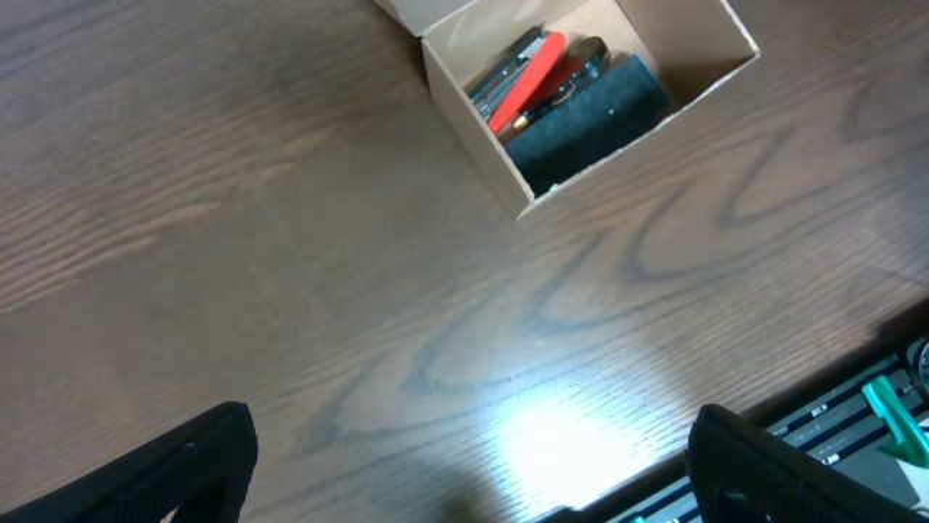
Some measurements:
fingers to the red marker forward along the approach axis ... 14 in.
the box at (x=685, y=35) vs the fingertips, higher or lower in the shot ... Higher.
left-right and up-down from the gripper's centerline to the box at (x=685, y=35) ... 7 in to the right, 3 in up.
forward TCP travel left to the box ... 13 in.
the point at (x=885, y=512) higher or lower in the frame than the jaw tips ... Lower.
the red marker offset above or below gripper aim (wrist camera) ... 2 in up.
